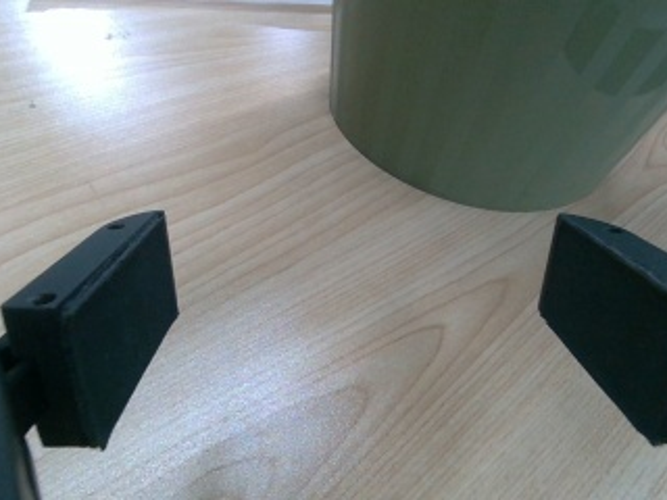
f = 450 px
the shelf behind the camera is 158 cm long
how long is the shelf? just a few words 158 cm long
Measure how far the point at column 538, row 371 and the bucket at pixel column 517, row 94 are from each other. 102 mm.
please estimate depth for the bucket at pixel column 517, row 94 167 mm.
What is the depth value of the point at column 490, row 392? 155 mm.
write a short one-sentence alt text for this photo two black gripper fingers over a light wood-grain surface, with the lower part of a rounded green object behind them.
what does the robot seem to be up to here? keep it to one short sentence it seems to be reaching toward something on a wood-grain surface, though it isn't holding anything yet.
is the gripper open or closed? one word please open
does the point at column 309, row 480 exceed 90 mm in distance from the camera Yes.
